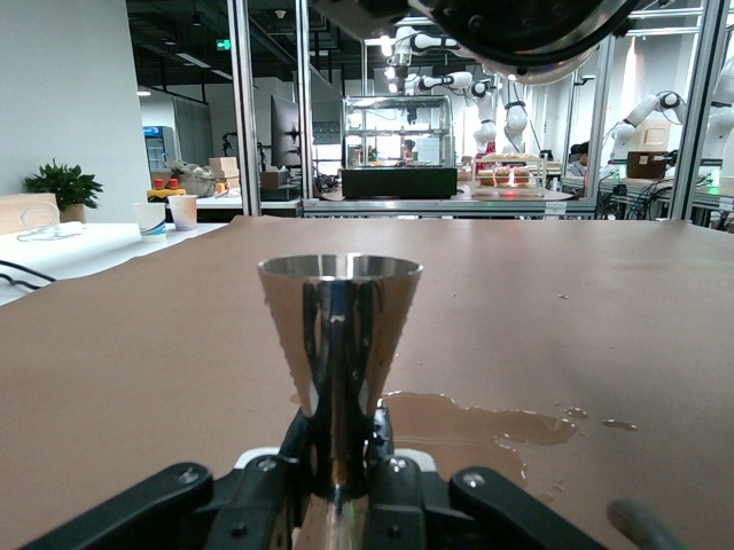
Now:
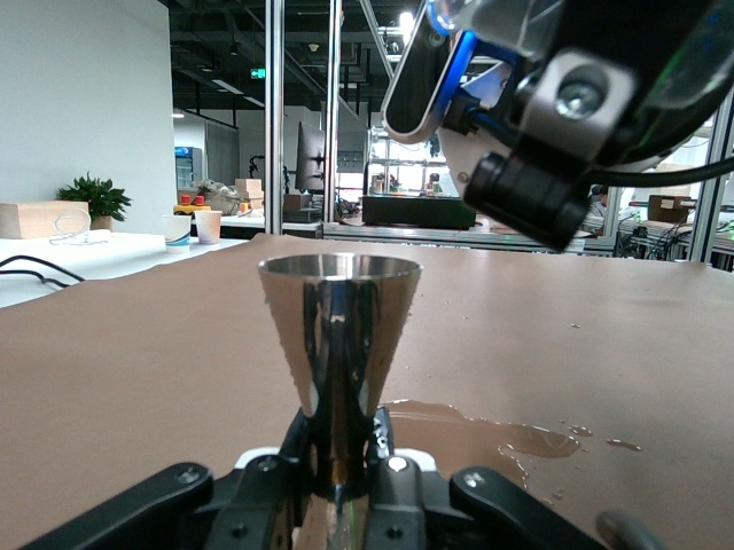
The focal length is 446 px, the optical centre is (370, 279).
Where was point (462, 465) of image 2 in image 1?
[460, 462]
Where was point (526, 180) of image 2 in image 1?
moved
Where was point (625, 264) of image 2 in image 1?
[607, 226]
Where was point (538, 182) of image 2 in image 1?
moved
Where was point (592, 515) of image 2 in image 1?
[594, 505]
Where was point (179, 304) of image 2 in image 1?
[158, 300]
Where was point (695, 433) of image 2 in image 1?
[689, 406]
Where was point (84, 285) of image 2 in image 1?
[56, 286]
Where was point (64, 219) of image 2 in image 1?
[31, 213]
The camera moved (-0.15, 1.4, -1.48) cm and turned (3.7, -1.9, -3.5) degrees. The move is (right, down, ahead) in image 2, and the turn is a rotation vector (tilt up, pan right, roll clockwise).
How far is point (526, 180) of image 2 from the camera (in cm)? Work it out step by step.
In image 1: it moved, so can't triangulate
Depth ≈ 16.1 cm
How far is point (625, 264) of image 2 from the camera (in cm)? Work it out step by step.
In image 1: (607, 226)
Lens distortion: small
Without the rotation = (607, 226) rotated by (-3.7, 1.9, 3.5) degrees = (627, 269)
Parallax in y = 269 - 264 = 5 px, too small to triangulate
Depth ≈ 106.8 cm
